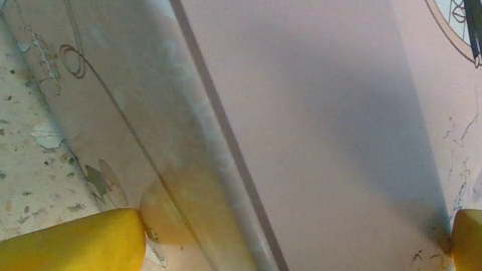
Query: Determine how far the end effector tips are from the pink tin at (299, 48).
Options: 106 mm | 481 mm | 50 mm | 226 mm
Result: 50 mm
